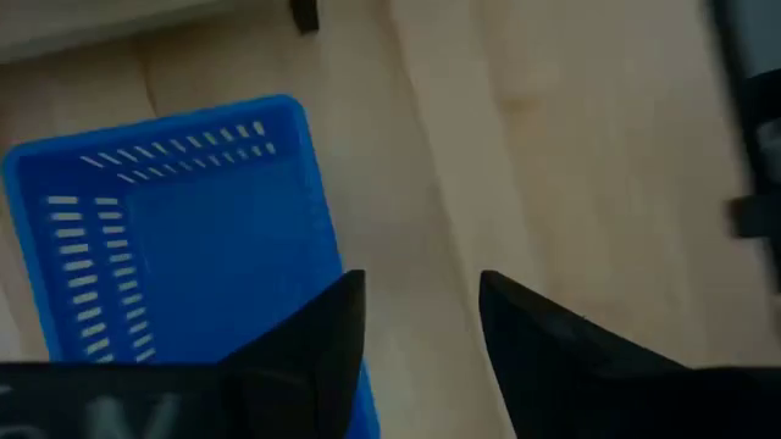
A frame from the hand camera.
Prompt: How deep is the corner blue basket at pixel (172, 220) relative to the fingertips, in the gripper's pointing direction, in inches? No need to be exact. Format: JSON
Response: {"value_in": 4}

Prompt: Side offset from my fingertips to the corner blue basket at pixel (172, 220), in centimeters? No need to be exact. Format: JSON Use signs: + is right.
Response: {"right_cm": -13}

